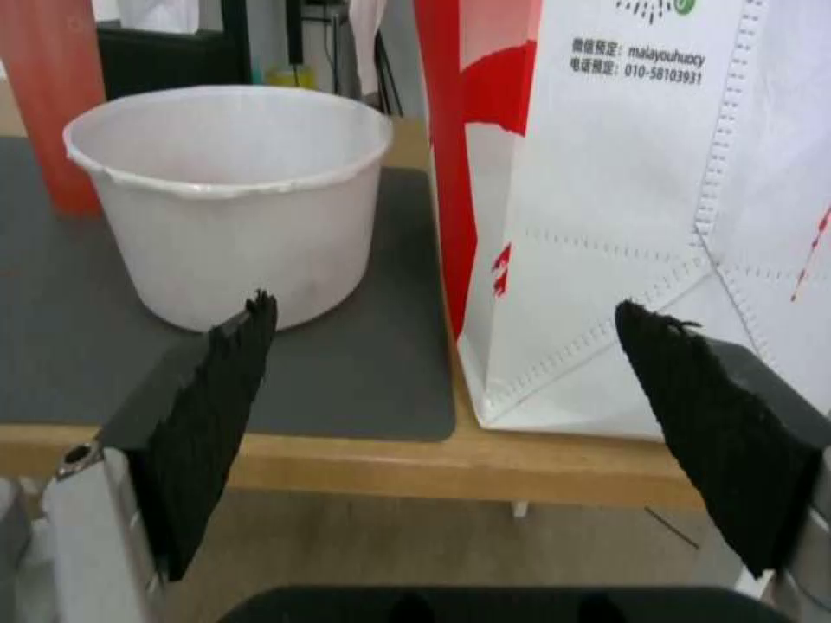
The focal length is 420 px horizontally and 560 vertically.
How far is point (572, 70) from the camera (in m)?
0.192
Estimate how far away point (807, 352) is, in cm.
21.8
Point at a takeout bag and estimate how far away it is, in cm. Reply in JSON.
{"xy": [640, 208], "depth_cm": 20.6}
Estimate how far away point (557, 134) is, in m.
0.201
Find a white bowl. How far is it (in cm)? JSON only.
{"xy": [229, 199], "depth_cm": 24.0}
